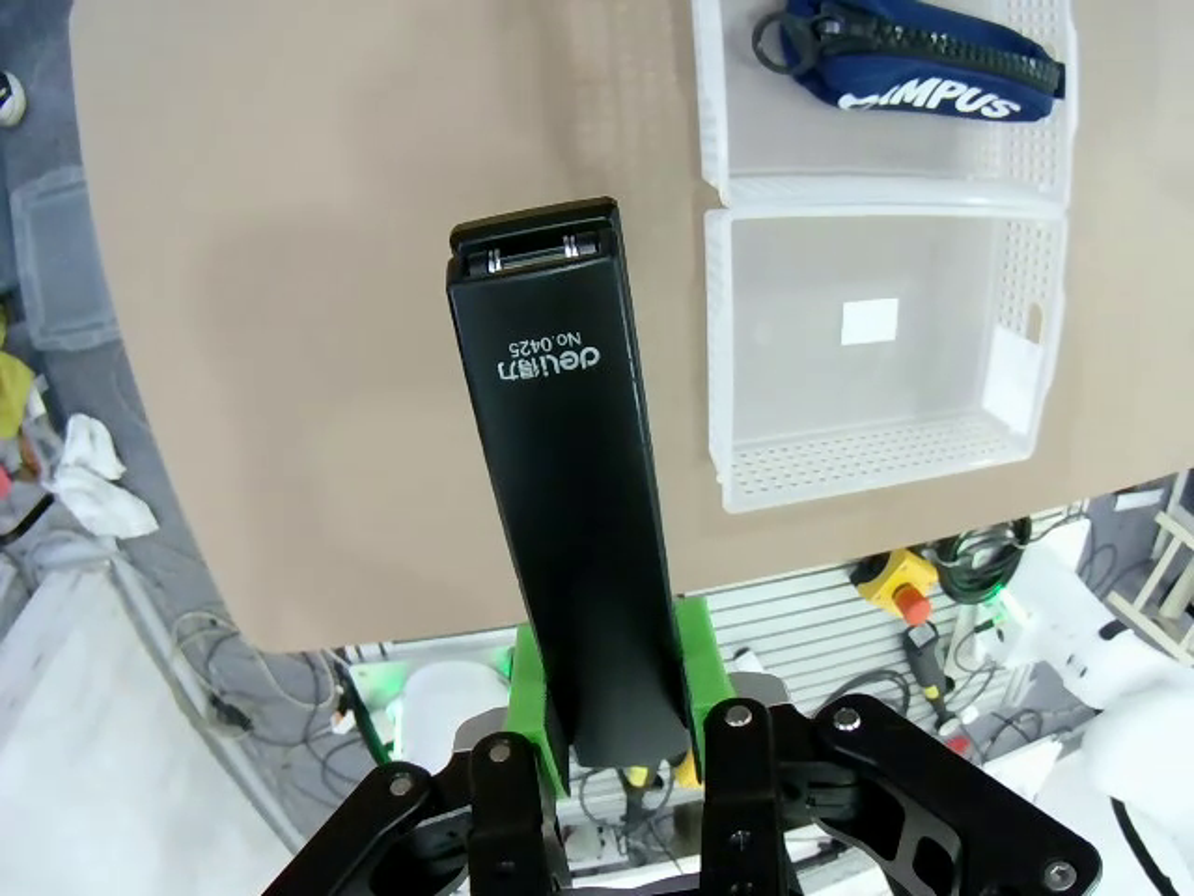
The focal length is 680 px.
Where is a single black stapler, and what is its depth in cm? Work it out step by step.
Pixel: (560, 504)
Endpoints: (496, 501), (655, 477)
Size in pixels = √((655 − 496)² + (501 − 477)²) = 161 px
Physical size ≈ 2.7 cm
Depth = focal length × physical size ÷ size in pixels = 680 × 2.7 ÷ 161 = 11.4 cm
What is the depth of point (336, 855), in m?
0.087
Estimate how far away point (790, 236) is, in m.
0.459
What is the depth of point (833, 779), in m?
0.095
